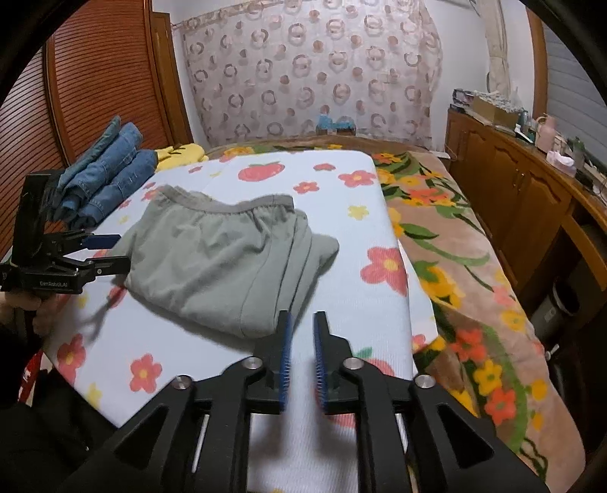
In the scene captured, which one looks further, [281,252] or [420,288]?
[420,288]

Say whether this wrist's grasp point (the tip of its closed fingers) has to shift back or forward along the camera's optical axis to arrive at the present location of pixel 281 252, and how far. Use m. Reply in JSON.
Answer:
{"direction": "forward", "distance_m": 0.071}

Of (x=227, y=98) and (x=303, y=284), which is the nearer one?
(x=303, y=284)

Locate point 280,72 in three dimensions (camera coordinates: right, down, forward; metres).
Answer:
(-0.187, -1.618, 1.577)

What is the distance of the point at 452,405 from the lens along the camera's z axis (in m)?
0.052

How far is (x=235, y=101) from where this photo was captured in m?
1.817

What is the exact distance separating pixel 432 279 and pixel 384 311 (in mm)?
419

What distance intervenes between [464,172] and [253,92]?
1.924 metres

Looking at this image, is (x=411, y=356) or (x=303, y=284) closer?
(x=411, y=356)

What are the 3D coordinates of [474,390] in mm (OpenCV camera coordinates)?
(309, 235, 295)

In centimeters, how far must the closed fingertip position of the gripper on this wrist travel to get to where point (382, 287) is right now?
8.1

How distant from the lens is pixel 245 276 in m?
0.187

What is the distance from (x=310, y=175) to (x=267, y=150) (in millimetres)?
1115

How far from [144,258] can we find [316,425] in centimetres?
22.1

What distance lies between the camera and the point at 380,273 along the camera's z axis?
0.190 m

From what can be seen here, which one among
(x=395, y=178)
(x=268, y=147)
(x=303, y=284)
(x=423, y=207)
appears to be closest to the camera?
(x=303, y=284)

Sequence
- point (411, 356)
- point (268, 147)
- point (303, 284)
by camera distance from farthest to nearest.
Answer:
point (268, 147), point (303, 284), point (411, 356)

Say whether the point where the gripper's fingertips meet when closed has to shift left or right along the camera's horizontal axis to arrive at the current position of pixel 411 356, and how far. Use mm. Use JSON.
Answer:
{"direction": "right", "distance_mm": 73}

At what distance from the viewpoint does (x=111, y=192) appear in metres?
0.357

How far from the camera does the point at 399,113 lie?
1.624m

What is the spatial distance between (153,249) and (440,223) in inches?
29.28

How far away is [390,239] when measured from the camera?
0.717 feet

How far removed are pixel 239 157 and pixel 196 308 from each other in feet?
1.185

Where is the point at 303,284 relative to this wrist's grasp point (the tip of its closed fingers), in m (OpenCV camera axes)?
(-0.001, -0.018, 0.050)

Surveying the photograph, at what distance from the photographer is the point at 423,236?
0.616 metres

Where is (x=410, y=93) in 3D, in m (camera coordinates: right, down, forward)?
(0.903, -1.393, 1.468)

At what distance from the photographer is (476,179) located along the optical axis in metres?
1.261
